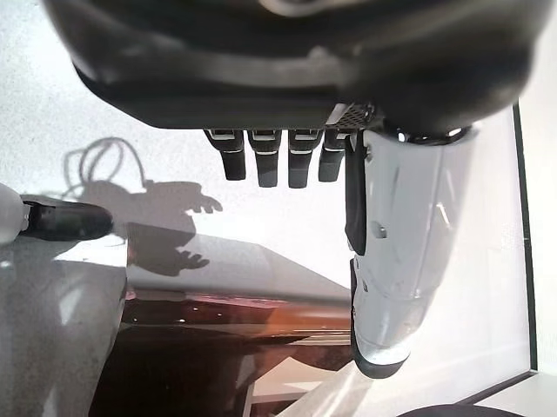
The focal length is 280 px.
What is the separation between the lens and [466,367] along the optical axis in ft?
3.517

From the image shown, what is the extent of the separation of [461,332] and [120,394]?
122.6cm

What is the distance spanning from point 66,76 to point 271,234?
19.70 inches

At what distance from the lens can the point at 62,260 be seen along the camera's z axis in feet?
1.544

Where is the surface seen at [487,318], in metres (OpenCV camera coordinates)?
(0.855, 0.485, 1.196)

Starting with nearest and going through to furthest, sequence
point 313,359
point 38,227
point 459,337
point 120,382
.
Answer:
1. point 120,382
2. point 313,359
3. point 38,227
4. point 459,337

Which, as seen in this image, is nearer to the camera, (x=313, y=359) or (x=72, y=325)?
(x=313, y=359)

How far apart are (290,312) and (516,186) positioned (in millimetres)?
1737

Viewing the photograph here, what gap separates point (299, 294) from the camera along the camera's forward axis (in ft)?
0.948

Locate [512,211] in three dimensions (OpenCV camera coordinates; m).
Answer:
(1.141, 0.037, 1.425)

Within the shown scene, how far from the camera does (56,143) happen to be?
19.04 inches

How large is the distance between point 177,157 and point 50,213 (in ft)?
0.762

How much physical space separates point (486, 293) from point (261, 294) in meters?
1.340

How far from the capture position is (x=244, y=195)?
2.155 feet

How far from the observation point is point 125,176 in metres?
0.533

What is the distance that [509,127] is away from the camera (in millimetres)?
1535

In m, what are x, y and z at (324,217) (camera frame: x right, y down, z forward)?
(0.104, 0.037, 0.772)

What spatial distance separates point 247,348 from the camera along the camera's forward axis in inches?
9.55

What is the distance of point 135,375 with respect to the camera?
212mm

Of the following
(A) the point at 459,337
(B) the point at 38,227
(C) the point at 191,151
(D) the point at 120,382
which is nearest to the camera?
(D) the point at 120,382

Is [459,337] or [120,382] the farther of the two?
[459,337]

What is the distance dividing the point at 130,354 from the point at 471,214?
54.32 inches

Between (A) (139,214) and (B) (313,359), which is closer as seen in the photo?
(B) (313,359)
